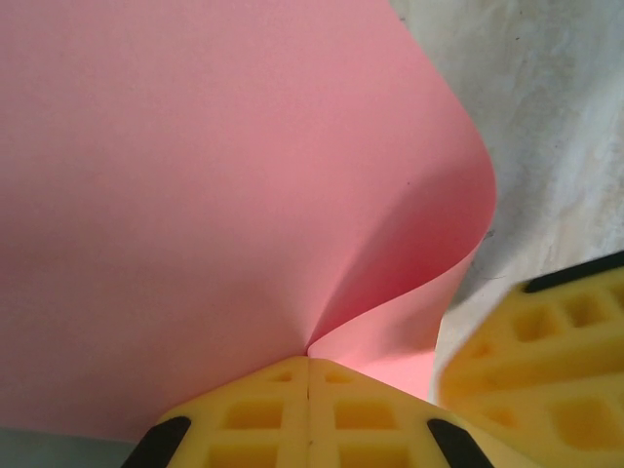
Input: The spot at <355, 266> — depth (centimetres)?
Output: ~9.4 centimetres
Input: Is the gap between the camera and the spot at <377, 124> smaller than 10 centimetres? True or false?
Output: true
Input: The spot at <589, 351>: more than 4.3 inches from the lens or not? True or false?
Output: false
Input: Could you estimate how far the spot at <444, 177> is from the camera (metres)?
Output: ~0.109 metres
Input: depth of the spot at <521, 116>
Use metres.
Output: ~0.130 metres
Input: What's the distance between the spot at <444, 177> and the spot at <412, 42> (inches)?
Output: ~1.5 inches
